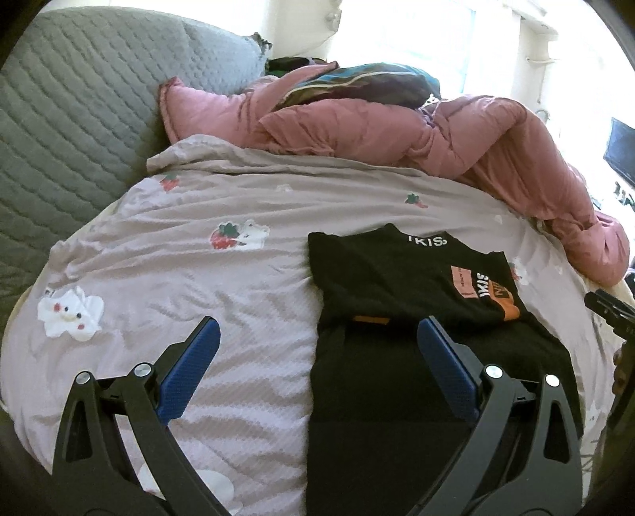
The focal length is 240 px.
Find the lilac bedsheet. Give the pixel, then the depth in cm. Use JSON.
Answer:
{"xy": [198, 278], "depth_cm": 30.4}

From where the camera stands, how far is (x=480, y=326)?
267 millimetres

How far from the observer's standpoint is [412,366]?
22.0cm

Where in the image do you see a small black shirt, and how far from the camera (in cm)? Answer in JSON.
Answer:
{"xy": [401, 278], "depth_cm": 33.7}

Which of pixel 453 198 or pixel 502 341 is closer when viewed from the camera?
pixel 502 341

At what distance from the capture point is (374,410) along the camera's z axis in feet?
0.600

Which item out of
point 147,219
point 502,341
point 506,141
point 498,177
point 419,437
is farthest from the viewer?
point 498,177

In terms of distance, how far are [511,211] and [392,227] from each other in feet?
1.759

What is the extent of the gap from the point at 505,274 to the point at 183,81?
1097 mm

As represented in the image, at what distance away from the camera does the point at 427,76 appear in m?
0.575

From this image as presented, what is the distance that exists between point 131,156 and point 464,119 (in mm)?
944

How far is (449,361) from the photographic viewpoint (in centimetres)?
7.6

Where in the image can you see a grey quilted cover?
[71,119]

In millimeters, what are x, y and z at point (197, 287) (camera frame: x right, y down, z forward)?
(-156, 45, 290)

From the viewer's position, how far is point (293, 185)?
539 mm

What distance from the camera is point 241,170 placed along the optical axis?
552 millimetres

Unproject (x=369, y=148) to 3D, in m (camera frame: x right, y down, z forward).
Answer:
(0.140, -0.279, 0.597)

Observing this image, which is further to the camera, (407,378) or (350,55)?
(350,55)

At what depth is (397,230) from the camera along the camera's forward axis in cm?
43.8

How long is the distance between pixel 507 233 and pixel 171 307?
0.760 metres
